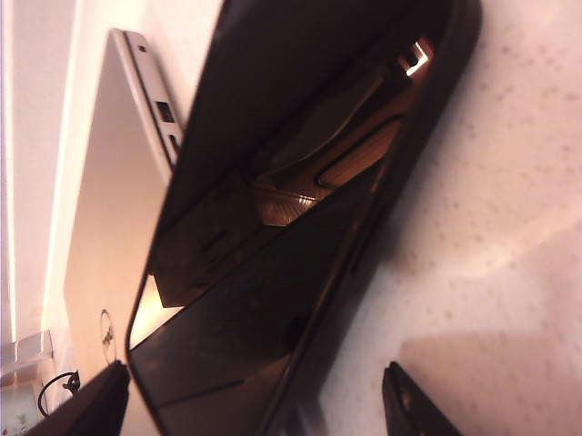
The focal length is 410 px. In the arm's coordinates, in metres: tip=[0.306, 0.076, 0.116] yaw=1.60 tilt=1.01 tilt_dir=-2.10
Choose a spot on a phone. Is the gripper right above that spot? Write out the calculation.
Phone: pixel (322, 95)
Spot straight below the gripper: (363, 345)
Error right in the picture ≈ -0.003 m
Error up in the picture ≈ 0.067 m
Picture right, in the arm's axes = (cos(yaw), sin(yaw)) = (cos(1.60), sin(1.60)) = (-0.029, 1.000)
Picture up, in the arm's axes = (-sin(yaw), cos(yaw)) = (-1.000, -0.029)
Move = error right × picture right + error up × picture up = -0.003 × (-0.029, 1.000) + 0.067 × (-1.000, -0.029) = (-0.067, -0.005) m
Goal = tip + move = (0.306, 0.076) + (-0.067, -0.005) = (0.239, 0.071) m
Distance to move = √((-0.067)² + (-0.005)²) = 0.067 m
Lined up (within 0.02 m)? 0.067 ≥ 0.02, so no
